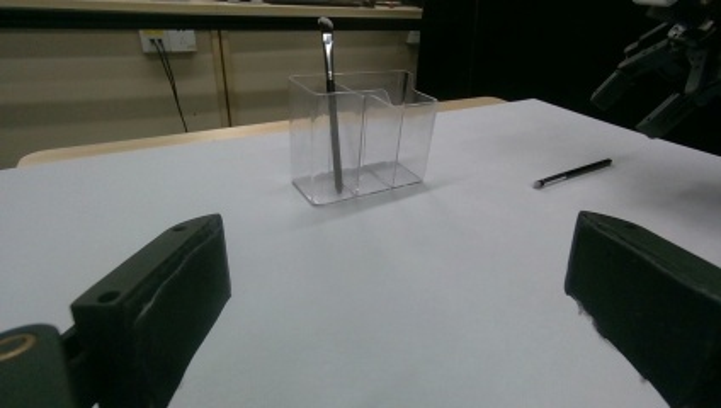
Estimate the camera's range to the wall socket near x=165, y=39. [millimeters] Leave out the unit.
1240
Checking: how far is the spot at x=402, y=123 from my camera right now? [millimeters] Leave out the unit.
327
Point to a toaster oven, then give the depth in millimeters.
Can't see any toaster oven.
